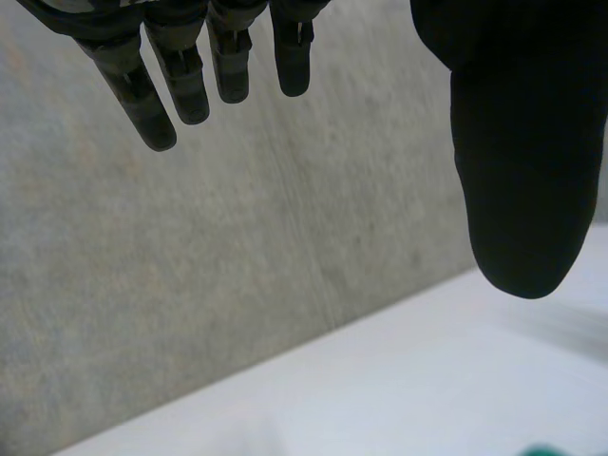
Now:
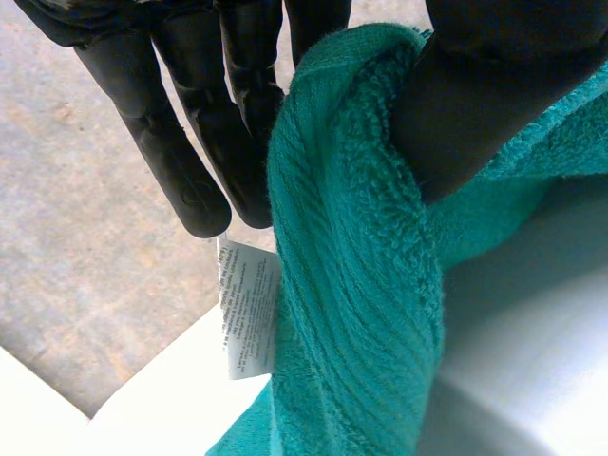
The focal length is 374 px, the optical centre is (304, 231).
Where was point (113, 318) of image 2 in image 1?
[85, 373]
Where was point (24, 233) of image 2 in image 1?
[37, 259]
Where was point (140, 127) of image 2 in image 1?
moved
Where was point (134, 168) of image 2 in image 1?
[169, 232]
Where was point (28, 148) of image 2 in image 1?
[78, 182]
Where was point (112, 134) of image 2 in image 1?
[162, 194]
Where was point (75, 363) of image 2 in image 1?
[22, 409]
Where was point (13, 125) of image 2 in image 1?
[75, 158]
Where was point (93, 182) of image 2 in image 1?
[125, 233]
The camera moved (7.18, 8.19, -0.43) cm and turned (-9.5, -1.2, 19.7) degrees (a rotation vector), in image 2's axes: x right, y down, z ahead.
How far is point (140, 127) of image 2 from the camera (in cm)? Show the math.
Match in image 1: it moved, so can't triangulate
Depth ≈ 12.2 cm
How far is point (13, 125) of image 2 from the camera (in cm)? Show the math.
Match in image 1: (75, 158)
Lens distortion: small
With the camera's turn undone = (75, 158) rotated by (9.5, 1.2, -19.7) degrees = (57, 177)
Parallax in y = 177 − 125 = 52 px
Pixels from centre = 177 − 231 = -54 px
Depth = (focal length × move down − pixels from centre × move ahead) ÷ parallax = (374 × 8.19 − (-54) × (-0.43)) ÷ 52 = (3063.06 − 23.22) ÷ 52 = 3039.84 ÷ 52 = 58.5 cm
